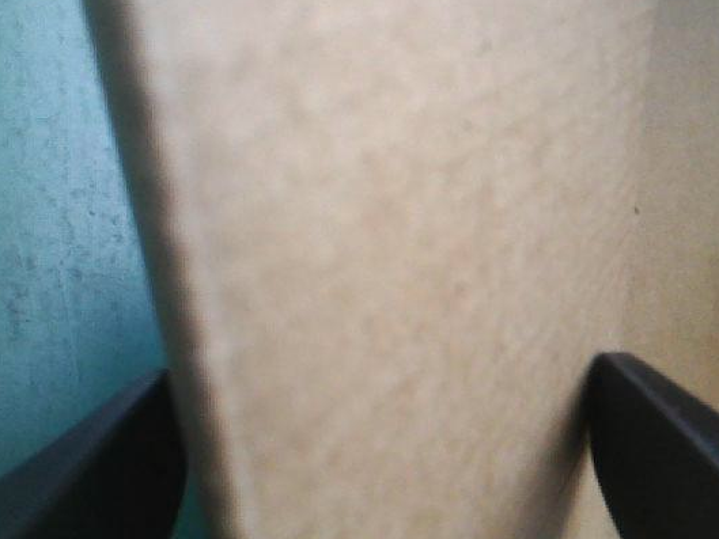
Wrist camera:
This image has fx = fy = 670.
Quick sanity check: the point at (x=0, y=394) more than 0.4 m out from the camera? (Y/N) N
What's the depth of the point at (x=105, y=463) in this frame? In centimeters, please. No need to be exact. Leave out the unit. 9
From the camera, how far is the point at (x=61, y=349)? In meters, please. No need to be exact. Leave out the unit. 0.29
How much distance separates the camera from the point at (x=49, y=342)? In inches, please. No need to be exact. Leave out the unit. 11
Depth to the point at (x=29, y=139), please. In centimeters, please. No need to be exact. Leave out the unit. 30
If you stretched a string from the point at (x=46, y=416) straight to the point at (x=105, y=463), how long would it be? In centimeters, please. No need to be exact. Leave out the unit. 21
